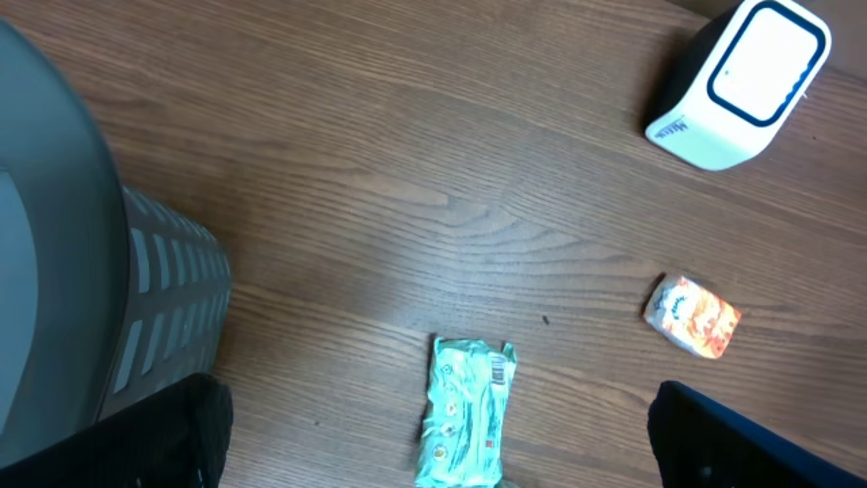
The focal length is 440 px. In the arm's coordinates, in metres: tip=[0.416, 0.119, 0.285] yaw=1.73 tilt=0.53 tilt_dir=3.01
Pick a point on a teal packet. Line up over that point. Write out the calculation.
Teal packet: at (470, 368)
Spot straight below the gripper: (377, 300)
Gap right in the image ~ 0.078 m
Gap up in the image ~ -0.055 m
Image right, in the arm's axes = (cos(yaw), sin(yaw)) = (cos(1.73), sin(1.73)) = (-0.159, 0.987)
Image up, in the arm's axes = (-sin(yaw), cos(yaw)) = (-0.987, -0.159)
Move = gap right * image right + gap up * image up = 0.078 * (-0.159, 0.987) + (-0.055) * (-0.987, -0.159) = (0.042, 0.086) m
New position = tip + move = (0.416, 0.119) + (0.042, 0.086) = (0.458, 0.205) m
Distance to move = sqrt(0.042**2 + 0.086**2) = 0.096 m
Lined up before the move (within 0.02 m)? 0.096 >= 0.02, so no
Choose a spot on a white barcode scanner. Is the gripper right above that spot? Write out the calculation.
White barcode scanner: at (751, 63)
Spot straight below the gripper: (377, 300)
Gap right in the image ~ 0.297 m
Gap up in the image ~ 0.199 m
Image right, in the arm's axes = (cos(yaw), sin(yaw)) = (cos(1.73), sin(1.73)) = (-0.159, 0.987)
Image up, in the arm's axes = (-sin(yaw), cos(yaw)) = (-0.987, -0.159)
Move = gap right * image right + gap up * image up = 0.297 * (-0.159, 0.987) + 0.199 * (-0.987, -0.159) = (-0.244, 0.261) m
New position = tip + move = (0.416, 0.119) + (-0.244, 0.261) = (0.172, 0.380) m
Distance to move = sqrt((-0.244)**2 + 0.261**2) = 0.357 m
Lined up (within 0.02 m)? 0.357 >= 0.02, so no
